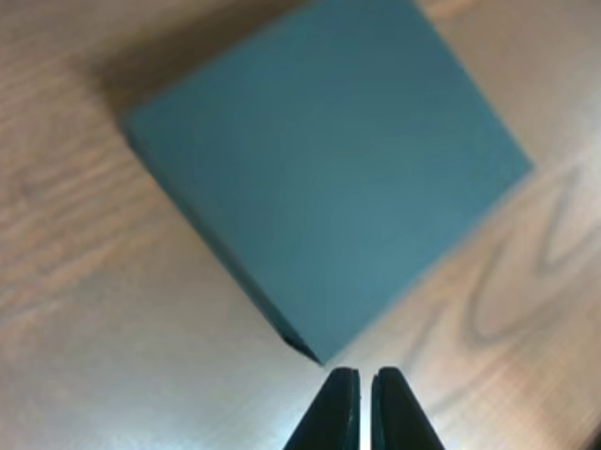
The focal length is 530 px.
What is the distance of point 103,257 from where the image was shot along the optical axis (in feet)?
1.221

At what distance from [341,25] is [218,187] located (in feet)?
0.427

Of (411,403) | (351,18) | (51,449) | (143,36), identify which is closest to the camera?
(411,403)

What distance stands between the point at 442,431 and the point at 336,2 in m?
0.336

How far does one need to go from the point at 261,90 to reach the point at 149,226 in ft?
0.426

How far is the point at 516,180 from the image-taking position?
0.356 m

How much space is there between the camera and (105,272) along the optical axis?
1.220 ft

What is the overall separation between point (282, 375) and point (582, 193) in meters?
0.323

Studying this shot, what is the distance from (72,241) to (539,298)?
0.377 meters

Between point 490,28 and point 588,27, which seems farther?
point 588,27

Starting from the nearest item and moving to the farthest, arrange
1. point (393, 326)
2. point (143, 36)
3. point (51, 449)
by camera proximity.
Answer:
point (51, 449) → point (143, 36) → point (393, 326)

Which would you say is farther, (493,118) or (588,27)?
(588,27)

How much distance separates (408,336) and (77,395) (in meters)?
0.237

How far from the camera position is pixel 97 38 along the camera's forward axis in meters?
0.381

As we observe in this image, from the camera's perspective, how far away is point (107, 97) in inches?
14.97

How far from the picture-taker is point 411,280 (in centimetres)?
33.0

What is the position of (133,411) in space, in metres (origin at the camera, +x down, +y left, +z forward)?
(0.123, 0.109, 0.371)

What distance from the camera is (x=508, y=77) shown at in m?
0.467

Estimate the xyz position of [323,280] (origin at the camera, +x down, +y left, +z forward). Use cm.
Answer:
(3.3, -1.4, 31.6)

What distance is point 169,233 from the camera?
38.3 centimetres

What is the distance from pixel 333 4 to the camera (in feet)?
1.095

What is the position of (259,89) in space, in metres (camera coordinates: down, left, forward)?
(-0.081, 0.023, 0.317)

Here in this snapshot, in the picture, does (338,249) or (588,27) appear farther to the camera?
(588,27)
